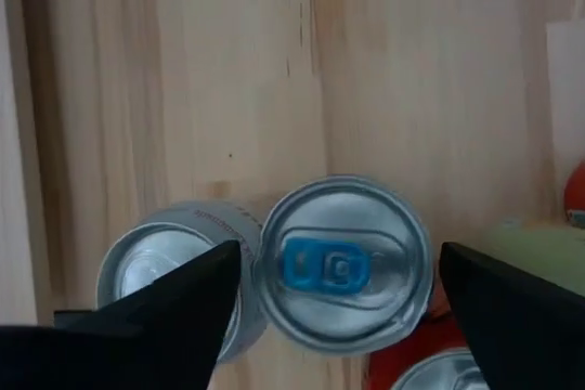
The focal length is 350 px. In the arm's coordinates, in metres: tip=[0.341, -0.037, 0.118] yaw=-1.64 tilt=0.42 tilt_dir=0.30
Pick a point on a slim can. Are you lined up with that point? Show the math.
Slim can: at (341, 265)
Spot straight below the gripper: (344, 259)
Gap right in the image ≈ 0.000 m
Gap up in the image ≈ -0.001 m
Image right, in the arm's axes = (cos(yaw), sin(yaw)) = (cos(-1.64), sin(-1.64)) = (-0.069, -0.998)
Image up, in the arm's axes = (-sin(yaw), cos(yaw)) = (0.998, -0.069)
Move = gap right × image right + gap up × image up = 0.000 × (-0.069, -0.998) + (-0.001) × (0.998, -0.069) = (-0.001, 0.000) m
New position = tip + move = (0.341, -0.037) + (-0.001, 0.000) = (0.340, -0.037) m
Distance to move = √((-0.001)² + 0.000²) = 0.001 m
Lined up (within 0.02 m)? 0.001 < 0.02, so yes
